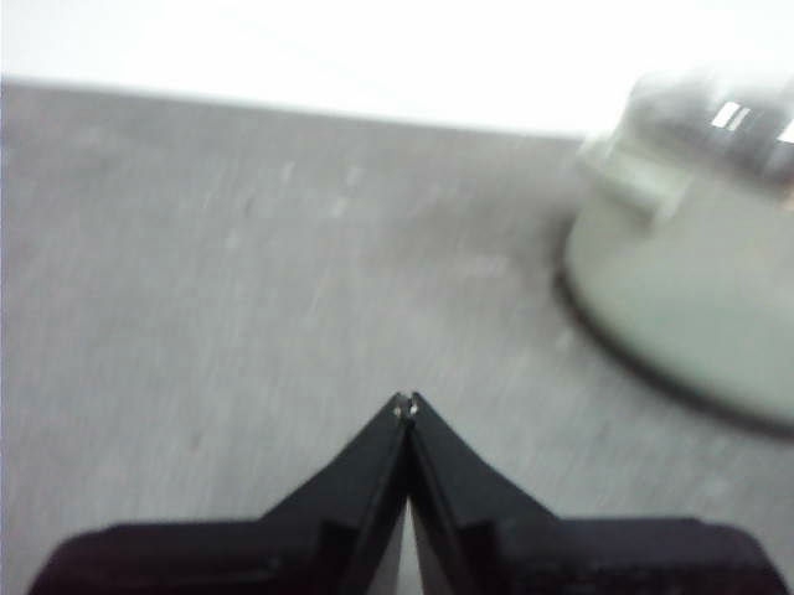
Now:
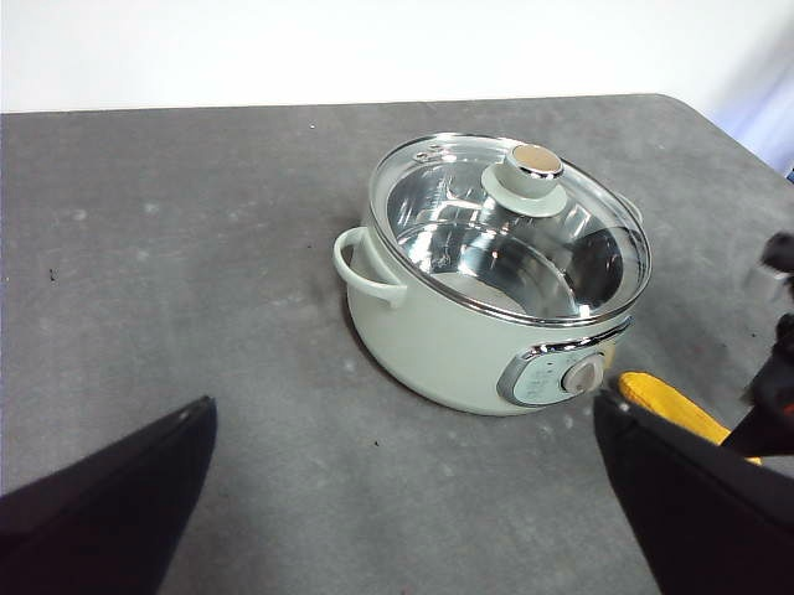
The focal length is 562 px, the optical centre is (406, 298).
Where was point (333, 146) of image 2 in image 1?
[538, 162]
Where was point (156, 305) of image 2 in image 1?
[346, 248]
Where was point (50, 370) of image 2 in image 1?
[228, 277]
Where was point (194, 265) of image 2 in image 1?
[388, 225]
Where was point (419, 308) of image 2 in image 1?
[701, 217]
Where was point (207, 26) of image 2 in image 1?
[429, 41]
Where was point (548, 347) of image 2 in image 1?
out of view
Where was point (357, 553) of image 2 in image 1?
hidden
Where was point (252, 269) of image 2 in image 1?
[449, 237]
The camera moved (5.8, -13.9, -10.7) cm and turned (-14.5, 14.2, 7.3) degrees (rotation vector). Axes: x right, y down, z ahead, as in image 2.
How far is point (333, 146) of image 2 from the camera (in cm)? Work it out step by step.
Match in image 1: (538, 162)
Lens distortion: small
Without the rotation = (538, 162) rotated by (14.5, -14.2, -7.3) degrees = (373, -5)
Parallax in y = -5 − 146 = -151 px
Pixels from centre = -5 − 298 = -303 px
Depth = (focal length × move down − pixels from centre × move ahead) ÷ parallax = (562 × (-13.9) − (-303) × (-10.7)) ÷ (-151) = (-7811.8 − 3242.1) ÷ (-151) = -11053.9 ÷ (-151) = 73.2 cm
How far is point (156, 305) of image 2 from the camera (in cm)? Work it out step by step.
Match in image 1: (346, 248)
Lens distortion: small
Without the rotation = (346, 248) rotated by (14.5, -14.2, -7.3) degrees = (173, 108)
Parallax in y = 108 − 305 = -197 px
Pixels from centre = 108 − 298 = -190 px
Depth = (focal length × move down − pixels from centre × move ahead) ÷ parallax = (562 × (-13.9) − (-190) × (-10.7)) ÷ (-197) = (-7811.8 − 2033) ÷ (-197) = -9844.8 ÷ (-197) = 50.0 cm
